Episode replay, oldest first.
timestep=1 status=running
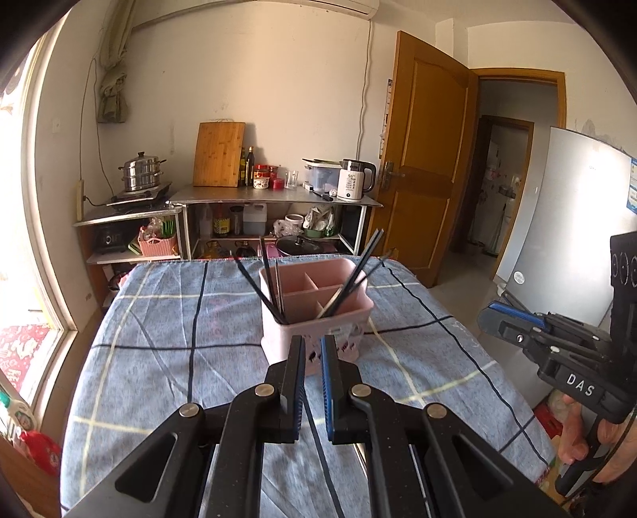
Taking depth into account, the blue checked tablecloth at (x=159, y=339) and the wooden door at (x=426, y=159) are 5.7 feet apart.
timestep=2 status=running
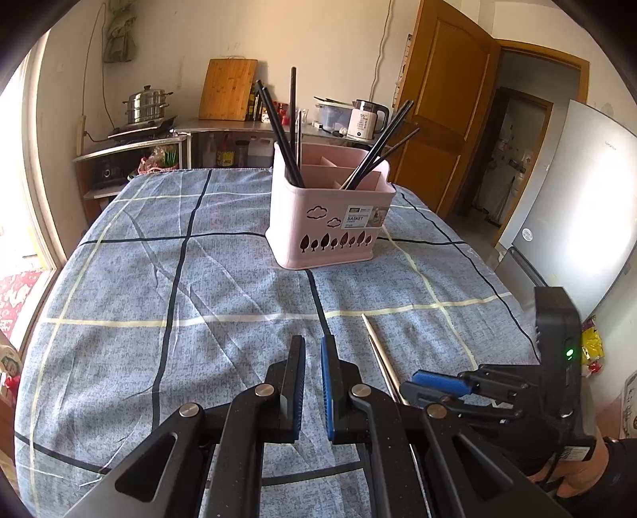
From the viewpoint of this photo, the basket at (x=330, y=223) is 1.0 feet away.
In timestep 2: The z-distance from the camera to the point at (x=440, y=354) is 0.8 feet.
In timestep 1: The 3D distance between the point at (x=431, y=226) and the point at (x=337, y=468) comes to 6.0 feet.
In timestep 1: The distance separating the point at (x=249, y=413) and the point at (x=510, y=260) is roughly 10.3 feet.
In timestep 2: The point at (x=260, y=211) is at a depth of 1.3 feet.
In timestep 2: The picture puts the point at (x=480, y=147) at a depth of 7.3 feet.
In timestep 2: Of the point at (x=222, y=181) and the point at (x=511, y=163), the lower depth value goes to the point at (x=222, y=181).
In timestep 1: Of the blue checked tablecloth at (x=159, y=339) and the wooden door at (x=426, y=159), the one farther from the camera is the wooden door.
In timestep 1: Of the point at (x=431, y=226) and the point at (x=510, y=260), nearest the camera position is the point at (x=431, y=226).
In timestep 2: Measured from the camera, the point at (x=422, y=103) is 3.7 feet away.
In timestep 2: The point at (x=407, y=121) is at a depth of 4.0 feet.
